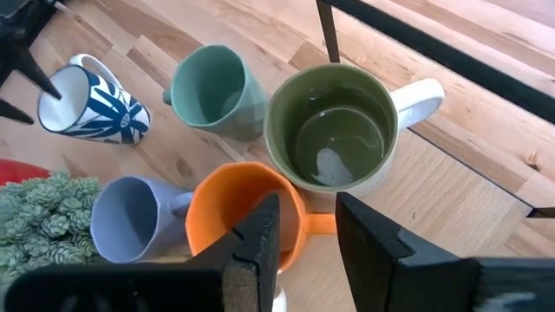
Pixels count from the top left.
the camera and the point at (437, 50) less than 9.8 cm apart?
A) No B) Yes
A
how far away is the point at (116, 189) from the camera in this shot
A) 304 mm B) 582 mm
A
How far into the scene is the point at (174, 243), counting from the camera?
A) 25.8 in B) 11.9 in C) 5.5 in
B
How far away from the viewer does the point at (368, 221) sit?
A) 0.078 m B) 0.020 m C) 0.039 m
A
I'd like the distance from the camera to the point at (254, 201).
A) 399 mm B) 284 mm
B
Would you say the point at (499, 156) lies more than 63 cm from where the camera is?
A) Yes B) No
B
